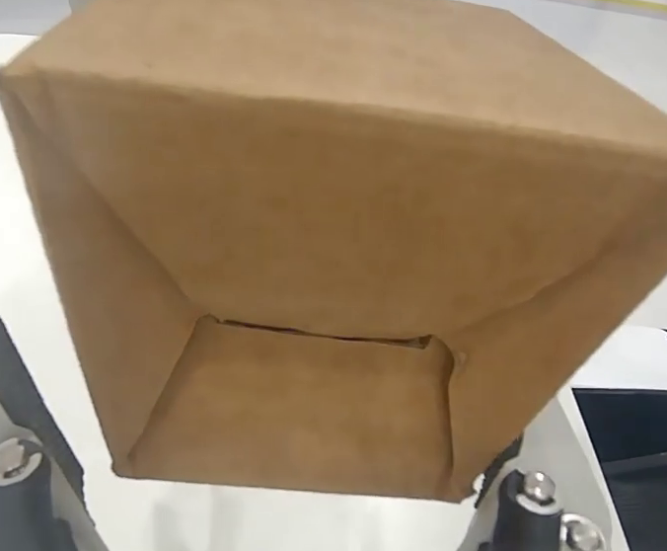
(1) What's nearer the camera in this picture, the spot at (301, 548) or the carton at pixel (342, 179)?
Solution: the carton at pixel (342, 179)
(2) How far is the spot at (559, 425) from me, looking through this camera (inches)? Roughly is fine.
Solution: about 4 inches
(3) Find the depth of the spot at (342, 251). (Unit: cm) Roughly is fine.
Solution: about 6 centimetres
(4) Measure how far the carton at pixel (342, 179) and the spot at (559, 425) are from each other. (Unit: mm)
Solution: about 80 millimetres
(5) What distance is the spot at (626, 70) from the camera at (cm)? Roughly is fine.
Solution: about 232 centimetres
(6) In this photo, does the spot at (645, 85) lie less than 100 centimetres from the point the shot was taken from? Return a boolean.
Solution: false
